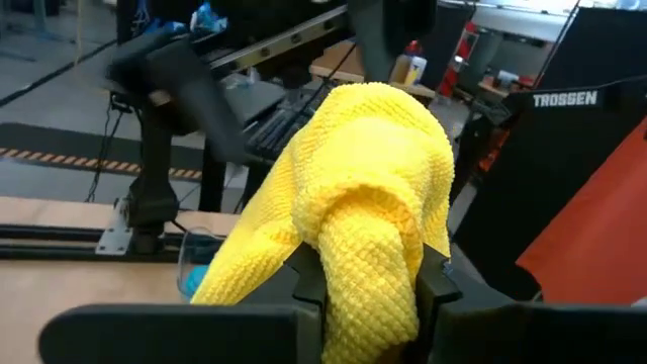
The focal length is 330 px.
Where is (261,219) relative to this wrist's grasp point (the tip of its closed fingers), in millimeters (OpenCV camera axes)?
(-32, -7, 1)

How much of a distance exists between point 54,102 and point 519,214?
12.347ft

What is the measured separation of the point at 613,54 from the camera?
1.536 meters

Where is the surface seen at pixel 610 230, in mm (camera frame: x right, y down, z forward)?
(1280, 202, 1459)

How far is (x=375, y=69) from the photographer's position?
14.9 cm

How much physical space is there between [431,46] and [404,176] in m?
3.635

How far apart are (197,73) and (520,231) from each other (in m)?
2.342

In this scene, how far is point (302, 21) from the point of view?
0.608 ft

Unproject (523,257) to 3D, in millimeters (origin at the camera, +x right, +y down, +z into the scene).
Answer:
(1175, 430, 1937)

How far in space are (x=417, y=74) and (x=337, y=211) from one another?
3201mm

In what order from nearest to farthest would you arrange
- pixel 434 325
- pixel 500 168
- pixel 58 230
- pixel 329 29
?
pixel 434 325 → pixel 329 29 → pixel 58 230 → pixel 500 168

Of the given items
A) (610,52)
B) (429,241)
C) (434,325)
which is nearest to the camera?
(434,325)

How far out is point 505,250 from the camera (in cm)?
220.1

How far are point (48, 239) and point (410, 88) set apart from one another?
9.471ft

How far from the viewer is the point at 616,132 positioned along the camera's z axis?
4.980 ft

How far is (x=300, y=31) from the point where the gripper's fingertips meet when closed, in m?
0.130

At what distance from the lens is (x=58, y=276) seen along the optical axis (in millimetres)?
582

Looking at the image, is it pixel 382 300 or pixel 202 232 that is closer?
pixel 382 300

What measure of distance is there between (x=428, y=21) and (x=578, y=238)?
1.880 m

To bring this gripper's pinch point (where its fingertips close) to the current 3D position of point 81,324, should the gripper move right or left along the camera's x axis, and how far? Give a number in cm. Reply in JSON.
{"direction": "left", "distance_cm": 3.6}

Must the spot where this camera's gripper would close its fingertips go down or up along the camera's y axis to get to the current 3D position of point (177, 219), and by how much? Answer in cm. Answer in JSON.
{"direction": "down", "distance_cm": 6.4}

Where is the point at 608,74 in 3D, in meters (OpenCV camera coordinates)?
(1.350, -0.531, 1.550)

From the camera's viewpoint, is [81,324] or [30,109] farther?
[30,109]

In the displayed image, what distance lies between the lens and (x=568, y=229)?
1.669 meters

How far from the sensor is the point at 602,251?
4.869ft

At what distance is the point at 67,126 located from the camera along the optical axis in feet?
8.290

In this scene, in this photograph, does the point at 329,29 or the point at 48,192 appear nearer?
the point at 329,29
